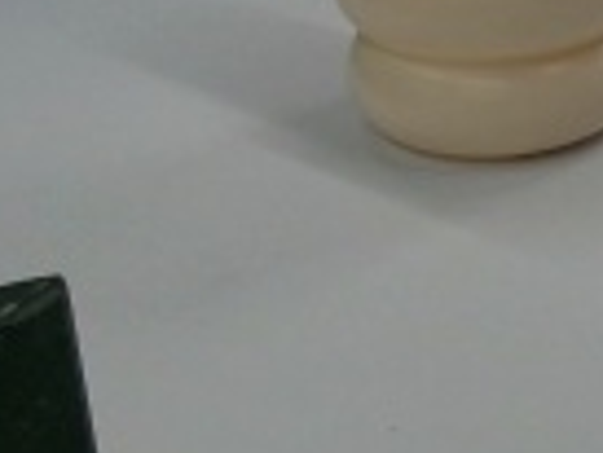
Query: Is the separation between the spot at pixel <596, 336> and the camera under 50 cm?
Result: yes
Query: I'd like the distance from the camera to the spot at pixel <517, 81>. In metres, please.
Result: around 0.290 m
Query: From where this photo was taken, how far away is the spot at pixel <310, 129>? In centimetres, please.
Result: around 35.0 cm
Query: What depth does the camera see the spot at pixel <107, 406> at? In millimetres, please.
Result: around 230 mm
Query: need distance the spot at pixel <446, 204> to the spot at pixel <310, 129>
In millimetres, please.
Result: around 79 mm
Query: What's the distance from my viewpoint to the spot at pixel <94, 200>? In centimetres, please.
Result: around 32.5 cm
